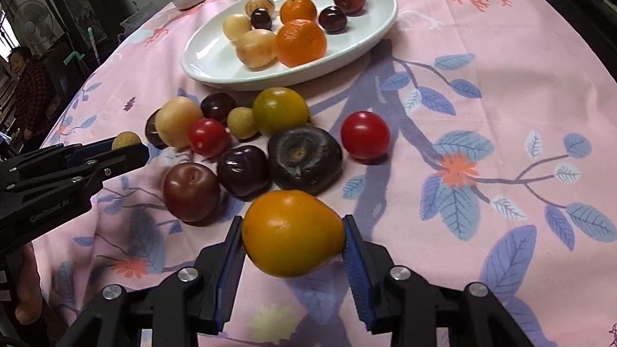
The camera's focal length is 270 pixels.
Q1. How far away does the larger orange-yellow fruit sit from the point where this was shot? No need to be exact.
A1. 9 centimetres.

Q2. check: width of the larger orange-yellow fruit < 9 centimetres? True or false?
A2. True.

